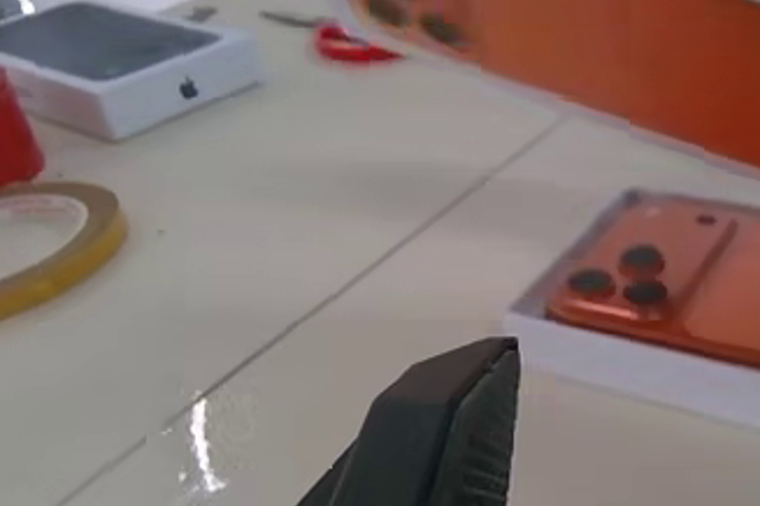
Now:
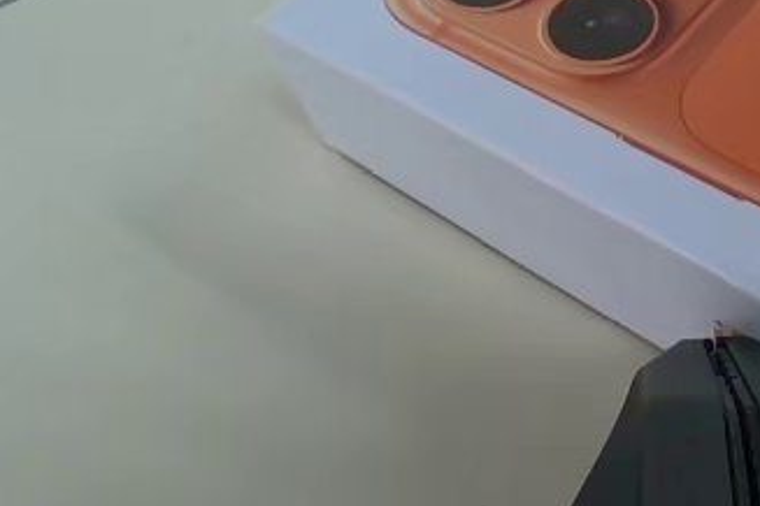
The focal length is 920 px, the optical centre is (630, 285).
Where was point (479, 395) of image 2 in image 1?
[626, 419]
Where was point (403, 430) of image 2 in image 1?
[598, 435]
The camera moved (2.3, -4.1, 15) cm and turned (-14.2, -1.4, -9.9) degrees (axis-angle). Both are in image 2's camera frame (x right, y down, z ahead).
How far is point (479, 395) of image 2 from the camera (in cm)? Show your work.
Match in image 1: (626, 419)
Lens distortion: small
With the camera's turn undone = (626, 419) rotated by (14.2, 1.4, 9.9) degrees = (645, 190)
Disparity in y = 190 - 395 = -205 px
Pixels from centre = 190 - 285 = -95 px
Depth = (focal length * move down - pixels from centre * move ahead) / disparity = (920 * (-4.1) - (-95) * 15) / (-205) = (-3772 - (-1425)) / (-205) = -2347 / (-205) = 11.4 cm
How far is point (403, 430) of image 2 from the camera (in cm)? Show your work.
Match in image 1: (598, 435)
Lens distortion: small
With the camera's turn undone = (598, 435) rotated by (14.2, 1.4, 9.9) degrees = (615, 201)
Disparity in y = 201 - 430 = -229 px
Pixels from centre = 201 - 285 = -84 px
Depth = (focal length * move down - pixels from centre * move ahead) / disparity = (920 * (-4.1) - (-84) * 15) / (-229) = (-3772 - (-1260)) / (-229) = -2512 / (-229) = 11.0 cm
